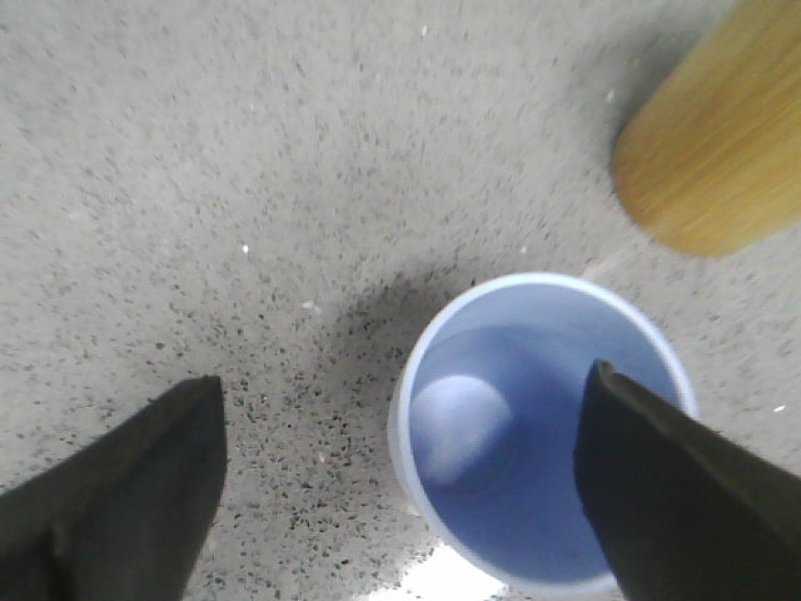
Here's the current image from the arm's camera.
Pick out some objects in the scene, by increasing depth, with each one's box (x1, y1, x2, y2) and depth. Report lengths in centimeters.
- yellow cylinder: [613, 0, 801, 255], 22.7 cm
- blue cup: [388, 273, 697, 597], 25.5 cm

